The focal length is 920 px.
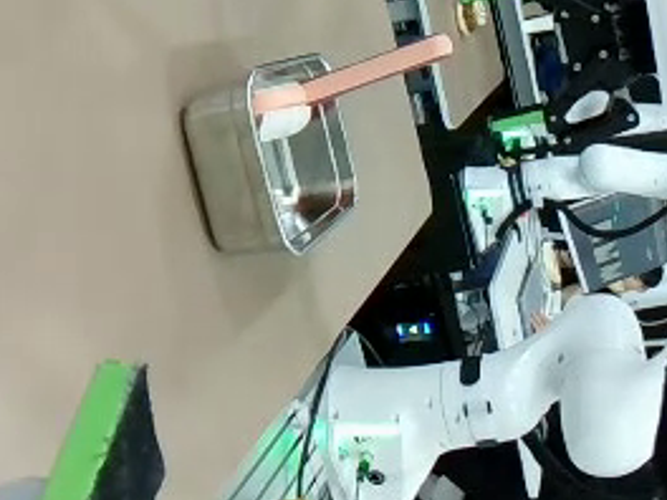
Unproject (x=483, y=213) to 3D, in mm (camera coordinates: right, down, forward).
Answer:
(360, -85, 2181)

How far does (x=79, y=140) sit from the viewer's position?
478 millimetres

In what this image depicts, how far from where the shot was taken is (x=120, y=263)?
1.638ft

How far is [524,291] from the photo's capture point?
2399mm

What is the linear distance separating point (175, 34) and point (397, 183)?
52.6cm

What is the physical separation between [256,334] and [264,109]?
0.163 metres

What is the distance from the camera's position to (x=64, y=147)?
0.462 meters

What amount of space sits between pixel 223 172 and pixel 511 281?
1776 millimetres

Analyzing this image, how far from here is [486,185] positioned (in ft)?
7.133

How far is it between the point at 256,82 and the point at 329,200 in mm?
155

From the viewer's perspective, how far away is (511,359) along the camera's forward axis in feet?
3.557

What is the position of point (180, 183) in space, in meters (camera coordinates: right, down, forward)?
(-0.097, -0.041, 0.578)

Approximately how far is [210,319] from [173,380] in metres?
0.067

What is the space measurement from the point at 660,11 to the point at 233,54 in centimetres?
32.9

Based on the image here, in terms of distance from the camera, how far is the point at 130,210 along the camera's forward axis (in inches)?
20.34

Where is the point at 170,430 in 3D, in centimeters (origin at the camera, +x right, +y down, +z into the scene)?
(-9.4, 10.5, 51.9)

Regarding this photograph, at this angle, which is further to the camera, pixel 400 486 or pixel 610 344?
pixel 400 486

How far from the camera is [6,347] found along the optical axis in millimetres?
398

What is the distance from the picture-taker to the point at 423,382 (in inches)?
43.87
